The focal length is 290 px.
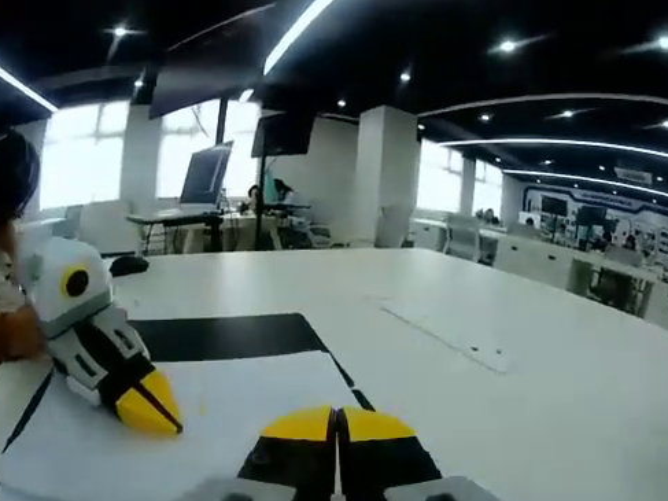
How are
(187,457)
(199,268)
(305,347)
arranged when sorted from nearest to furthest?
1. (187,457)
2. (305,347)
3. (199,268)

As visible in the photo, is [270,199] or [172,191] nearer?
[270,199]

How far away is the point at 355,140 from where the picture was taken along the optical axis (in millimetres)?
5116

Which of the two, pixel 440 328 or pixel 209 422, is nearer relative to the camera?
pixel 209 422

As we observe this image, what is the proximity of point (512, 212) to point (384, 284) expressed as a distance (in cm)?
697.4

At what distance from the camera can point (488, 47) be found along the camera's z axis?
232.6 cm

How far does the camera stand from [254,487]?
0.158ft

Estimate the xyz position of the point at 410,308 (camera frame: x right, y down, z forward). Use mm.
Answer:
(129, 96, 469)

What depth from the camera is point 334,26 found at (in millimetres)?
2525

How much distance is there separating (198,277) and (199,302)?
0.487 ft

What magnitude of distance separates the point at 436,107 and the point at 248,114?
3092mm

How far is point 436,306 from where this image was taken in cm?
48.5

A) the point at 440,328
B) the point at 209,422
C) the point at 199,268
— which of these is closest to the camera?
the point at 209,422

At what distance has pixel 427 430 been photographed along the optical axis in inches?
7.38

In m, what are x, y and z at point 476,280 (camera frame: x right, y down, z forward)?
(0.380, 0.076, 0.704)

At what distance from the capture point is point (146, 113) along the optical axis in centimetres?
355.3

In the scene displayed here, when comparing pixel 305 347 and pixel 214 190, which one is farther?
pixel 214 190

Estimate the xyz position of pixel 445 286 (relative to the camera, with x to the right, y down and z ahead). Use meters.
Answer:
(0.253, 0.079, 0.622)

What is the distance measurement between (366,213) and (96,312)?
4563 mm

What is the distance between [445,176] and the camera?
5537 millimetres

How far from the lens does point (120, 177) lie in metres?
3.56

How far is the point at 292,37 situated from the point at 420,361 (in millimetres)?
3029

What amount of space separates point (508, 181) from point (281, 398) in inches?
292.39
